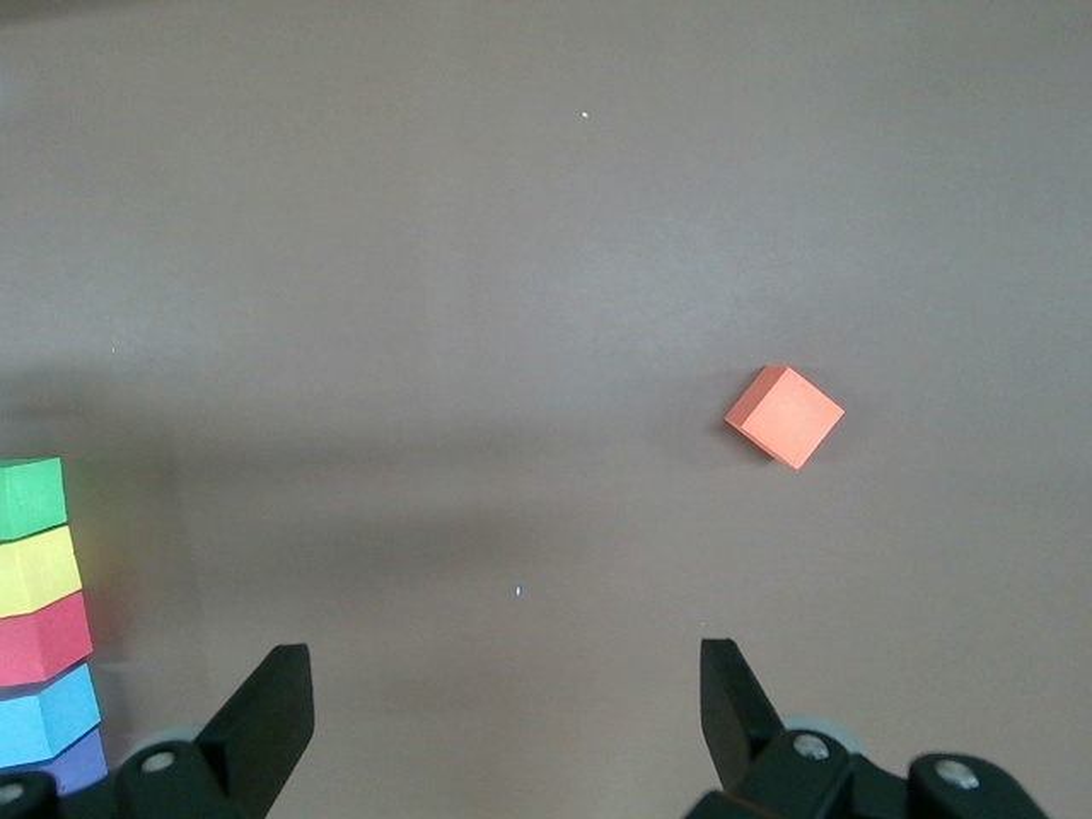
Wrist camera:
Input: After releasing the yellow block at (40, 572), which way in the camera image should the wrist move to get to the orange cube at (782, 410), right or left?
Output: right
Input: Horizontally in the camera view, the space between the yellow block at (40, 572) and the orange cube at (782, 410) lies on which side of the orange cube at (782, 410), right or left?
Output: left
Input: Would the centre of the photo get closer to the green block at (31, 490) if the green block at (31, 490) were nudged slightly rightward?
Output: yes
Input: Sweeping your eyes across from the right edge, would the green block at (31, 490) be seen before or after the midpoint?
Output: after
